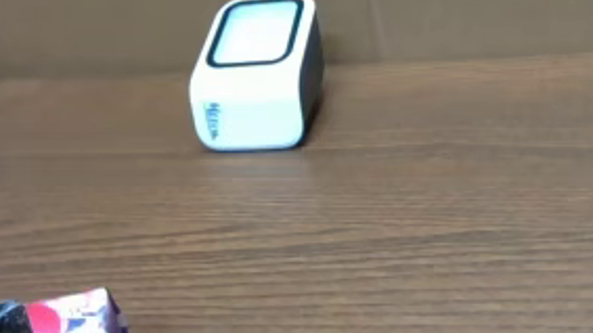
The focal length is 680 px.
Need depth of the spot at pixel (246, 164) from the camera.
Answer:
About 530 millimeters
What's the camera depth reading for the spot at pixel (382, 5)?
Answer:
About 618 millimeters
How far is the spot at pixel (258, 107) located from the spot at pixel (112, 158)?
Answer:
About 143 millimeters
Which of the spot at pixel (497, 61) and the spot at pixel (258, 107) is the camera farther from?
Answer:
The spot at pixel (497, 61)
